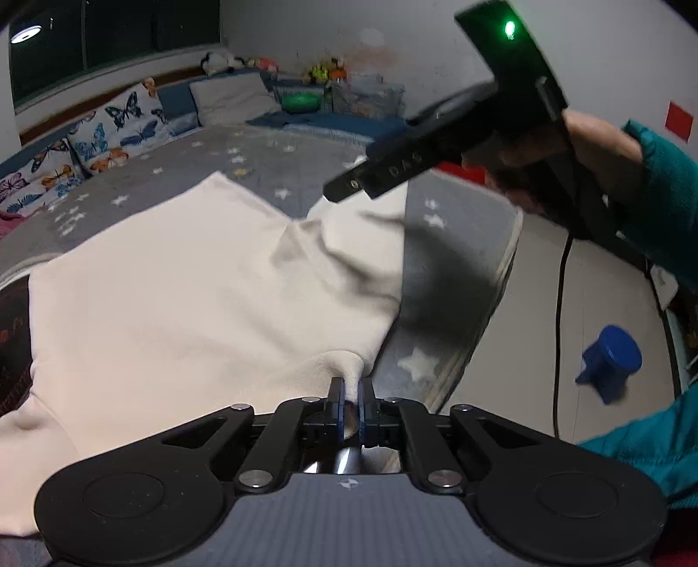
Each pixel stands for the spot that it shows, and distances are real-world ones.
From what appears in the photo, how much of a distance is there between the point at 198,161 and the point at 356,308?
1.368 feet

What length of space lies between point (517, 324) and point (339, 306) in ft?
3.84

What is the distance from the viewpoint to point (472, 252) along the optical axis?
302 mm

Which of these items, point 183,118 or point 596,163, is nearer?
point 596,163

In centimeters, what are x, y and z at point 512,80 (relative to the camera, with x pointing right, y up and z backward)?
(9.4, 13.2, -13.7)

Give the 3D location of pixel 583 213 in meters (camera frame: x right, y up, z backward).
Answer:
(0.171, 0.069, -0.187)

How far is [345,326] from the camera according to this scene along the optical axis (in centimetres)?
21.5

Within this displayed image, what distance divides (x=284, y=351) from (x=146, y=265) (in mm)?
170

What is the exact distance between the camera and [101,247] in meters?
0.27

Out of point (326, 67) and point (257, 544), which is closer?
point (257, 544)

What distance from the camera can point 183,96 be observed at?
1570 millimetres

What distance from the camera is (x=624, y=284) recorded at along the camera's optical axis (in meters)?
1.41

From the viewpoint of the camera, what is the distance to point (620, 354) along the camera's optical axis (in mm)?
762

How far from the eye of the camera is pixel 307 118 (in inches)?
69.77

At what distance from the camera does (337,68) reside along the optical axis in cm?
187.4

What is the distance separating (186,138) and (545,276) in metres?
1.60

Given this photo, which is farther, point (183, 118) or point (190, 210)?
point (183, 118)
